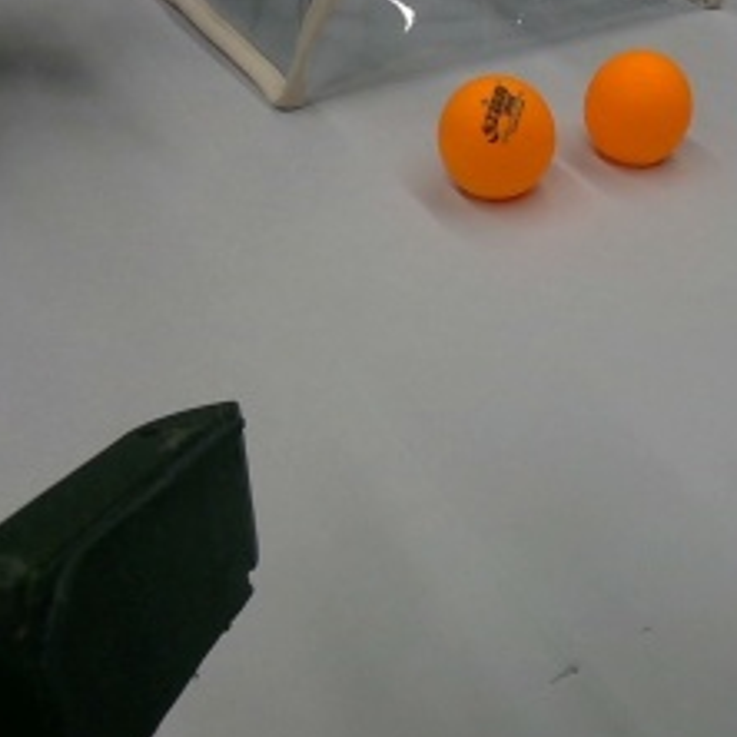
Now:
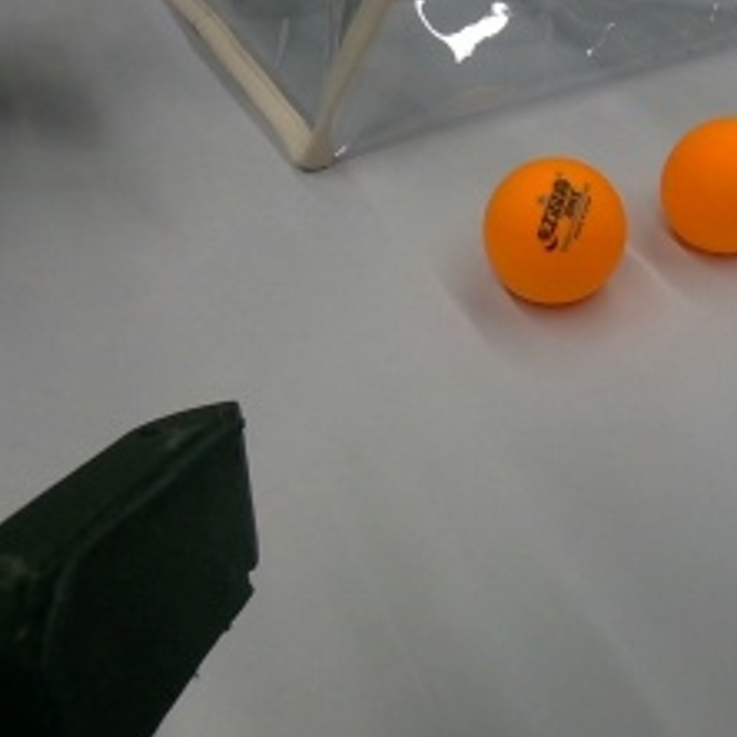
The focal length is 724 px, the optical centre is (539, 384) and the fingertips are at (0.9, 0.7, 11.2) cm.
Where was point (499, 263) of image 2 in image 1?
[450, 159]
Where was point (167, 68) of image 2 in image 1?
[152, 36]
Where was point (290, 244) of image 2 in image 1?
[272, 162]
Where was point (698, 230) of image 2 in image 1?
[615, 143]
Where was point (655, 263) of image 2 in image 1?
[580, 171]
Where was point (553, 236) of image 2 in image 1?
[494, 130]
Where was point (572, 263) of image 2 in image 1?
[511, 156]
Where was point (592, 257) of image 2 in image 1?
[527, 152]
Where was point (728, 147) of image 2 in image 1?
[638, 71]
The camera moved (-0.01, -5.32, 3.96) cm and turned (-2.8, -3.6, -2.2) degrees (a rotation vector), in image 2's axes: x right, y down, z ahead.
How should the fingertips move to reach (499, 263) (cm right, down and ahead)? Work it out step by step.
Same point in image 1: (450, 159)
Lens distortion: small
Corrected for the turn = (450, 159) rotated by (2.8, 3.6, 2.2) degrees = (504, 118)
Parallax in y = 118 − 263 = -145 px
Pixels from centre = 118 − 384 = -266 px
Depth = (focal length × move down − pixels from centre × move ahead) ÷ parallax = (724 × (-5.32) − (-266) × 3.96) ÷ (-145) = (-3851.68 − (-1053.36)) ÷ (-145) = -2798.32 ÷ (-145) = 19.3 cm
Right of the camera = (x − centre x) × depth ÷ focal length = (499 − 539) × 19.3 ÷ 724 = -1.1 cm
Down from the camera = (y − centre y) × depth ÷ focal length = (263 − 384) × 19.3 ÷ 724 = -3.2 cm
From the fingertips = (right, down, depth) − fingertips = (-1.1, -3.2, 19.3) − (0.9, 0.7, 11.2) = (-2.0, -3.9, 8.1) cm
Would closing now pinch that exact spot? no
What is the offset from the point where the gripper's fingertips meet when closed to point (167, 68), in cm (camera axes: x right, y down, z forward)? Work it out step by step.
Same point in image 1: (152, 36)
Lens distortion: small
Corrected for the turn = (152, 36) rotated by (2.8, 3.6, 2.2) degrees = (214, -11)
Parallax in y = -11 − 68 = -79 px
Pixels from centre = -11 − 384 = -395 px
Depth = (focal length × move down − pixels from centre × move ahead) ÷ parallax = (724 × (-5.32) − (-395) × 3.96) ÷ (-79) = (-3851.68 − (-1564.2)) ÷ (-79) = -2287.48 ÷ (-79) = 29.0 cm
Right of the camera ≈ -15.1 cm
Down from the camera ≈ -12.8 cm
From the fingertips = (right, down, depth) − fingertips = (-15.1, -12.8, 29.0) − (0.9, 0.7, 11.2) = (-16.0, -13.5, 17.8) cm
Would closing now pinch that exact spot? no
